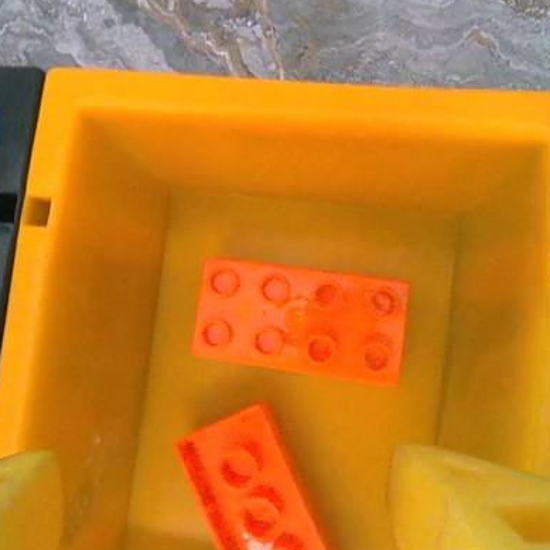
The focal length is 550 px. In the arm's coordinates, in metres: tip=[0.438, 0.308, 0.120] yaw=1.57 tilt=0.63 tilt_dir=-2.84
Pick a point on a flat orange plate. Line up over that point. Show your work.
Flat orange plate: at (300, 320)
Where the gripper would land: (280, 418)
Error right in the picture: about 0.007 m
Error up in the picture: about 0.030 m
Picture right, in the arm's axes = (cos(yaw), sin(yaw)) = (cos(1.57), sin(1.57)) = (0.001, 1.000)
Picture up, in the arm's axes = (-sin(yaw), cos(yaw)) = (-1.000, 0.001)
Move = error right * picture right + error up * picture up = 0.007 * (0.001, 1.000) + 0.030 * (-1.000, 0.001) = (-0.030, 0.007) m
Target = tip + move = (0.438, 0.308) + (-0.030, 0.007) = (0.408, 0.315) m
Length of the move = sqrt((-0.030)^2 + 0.007^2) = 0.031 m
Lined up to begin with (within 0.02 m)? 0.031 >= 0.02, so no
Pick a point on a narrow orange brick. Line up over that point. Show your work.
Narrow orange brick: at (263, 505)
Where the gripper would land: (280, 418)
Error right in the picture: about -0.006 m
Error up in the picture: about -0.024 m
Picture right, in the arm's axes = (cos(yaw), sin(yaw)) = (cos(1.57), sin(1.57)) = (0.001, 1.000)
Picture up, in the arm's axes = (-sin(yaw), cos(yaw)) = (-1.000, 0.001)
Move = error right * picture right + error up * picture up = -0.006 * (0.001, 1.000) + (-0.024) * (-1.000, 0.001) = (0.024, -0.006) m
Target = tip + move = (0.438, 0.308) + (0.024, -0.006) = (0.462, 0.302) m
Length of the move = sqrt(0.024^2 + (-0.006)^2) = 0.025 m
Lined up to begin with (within 0.02 m)? 0.025 >= 0.02, so no
